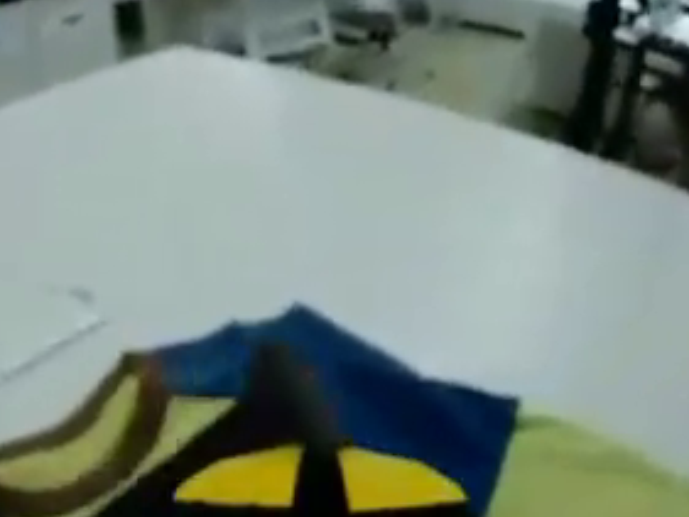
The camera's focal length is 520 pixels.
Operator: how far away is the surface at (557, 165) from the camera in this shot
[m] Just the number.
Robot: 0.513
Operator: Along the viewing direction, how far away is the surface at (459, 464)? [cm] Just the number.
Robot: 23.7
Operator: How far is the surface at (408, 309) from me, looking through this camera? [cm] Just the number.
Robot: 33.8
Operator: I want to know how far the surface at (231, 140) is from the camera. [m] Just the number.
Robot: 0.551
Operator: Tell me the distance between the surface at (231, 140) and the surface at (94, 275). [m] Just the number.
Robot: 0.247
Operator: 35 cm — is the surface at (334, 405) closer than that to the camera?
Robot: Yes.
